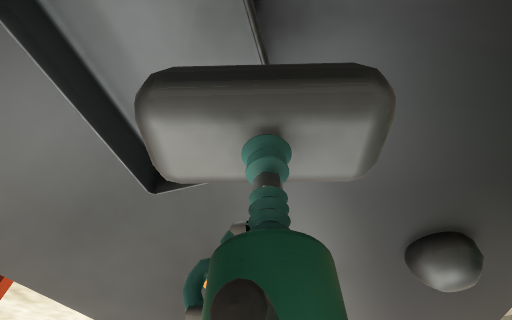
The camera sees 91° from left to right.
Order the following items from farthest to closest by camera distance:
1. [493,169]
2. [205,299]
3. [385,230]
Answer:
[385,230] → [493,169] → [205,299]

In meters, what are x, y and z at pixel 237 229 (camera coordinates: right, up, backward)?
(-0.007, -0.026, -0.093)

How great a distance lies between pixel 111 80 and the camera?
0.26 m

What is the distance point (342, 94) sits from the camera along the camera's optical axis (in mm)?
111

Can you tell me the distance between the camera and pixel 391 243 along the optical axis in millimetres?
469

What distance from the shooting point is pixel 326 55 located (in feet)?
0.81

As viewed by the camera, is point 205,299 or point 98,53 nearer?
point 205,299

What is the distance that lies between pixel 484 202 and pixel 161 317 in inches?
31.85

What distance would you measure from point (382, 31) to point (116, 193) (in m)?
0.40

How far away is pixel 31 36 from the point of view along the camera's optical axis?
204 millimetres

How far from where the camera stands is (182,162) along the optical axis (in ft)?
0.42

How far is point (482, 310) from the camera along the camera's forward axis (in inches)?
27.00

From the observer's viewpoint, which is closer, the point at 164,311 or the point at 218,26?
the point at 218,26

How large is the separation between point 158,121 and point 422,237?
50.8 cm

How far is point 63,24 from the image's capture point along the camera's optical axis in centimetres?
22.8

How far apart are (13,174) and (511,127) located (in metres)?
0.65

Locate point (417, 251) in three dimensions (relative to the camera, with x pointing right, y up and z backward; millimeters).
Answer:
(286, -162, -448)

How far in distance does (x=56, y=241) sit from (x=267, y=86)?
0.55 m

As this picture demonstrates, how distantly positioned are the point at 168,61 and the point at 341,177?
20.4 cm

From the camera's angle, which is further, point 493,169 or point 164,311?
point 164,311

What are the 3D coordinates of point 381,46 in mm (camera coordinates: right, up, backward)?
(120, 109, -242)

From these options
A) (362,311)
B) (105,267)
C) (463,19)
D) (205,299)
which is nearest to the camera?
(205,299)

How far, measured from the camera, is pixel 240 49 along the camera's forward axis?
0.24m
